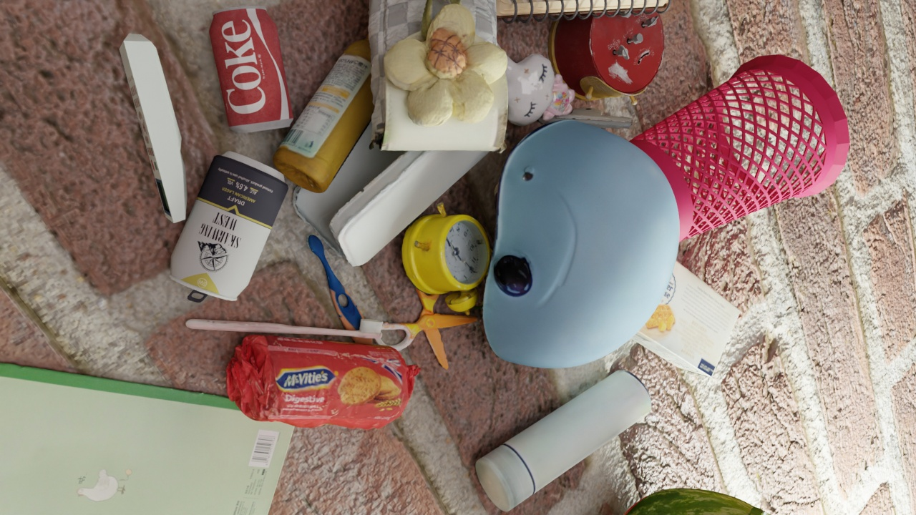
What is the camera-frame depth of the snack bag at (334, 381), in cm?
61.0
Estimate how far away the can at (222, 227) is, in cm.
55.0
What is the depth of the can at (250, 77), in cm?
54.6
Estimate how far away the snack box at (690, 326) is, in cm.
85.2
